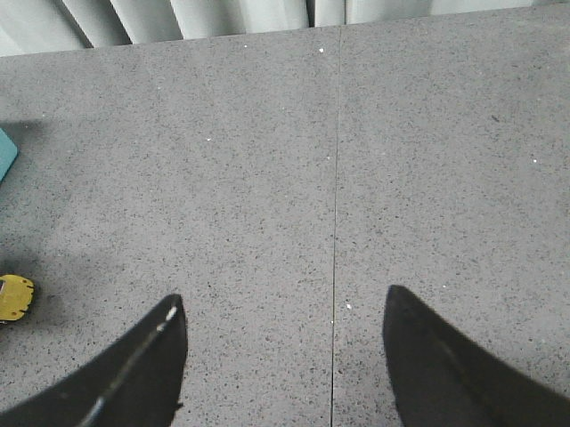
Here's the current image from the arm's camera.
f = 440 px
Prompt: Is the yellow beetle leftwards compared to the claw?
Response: yep

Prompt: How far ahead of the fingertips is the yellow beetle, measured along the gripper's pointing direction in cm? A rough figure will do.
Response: 27cm

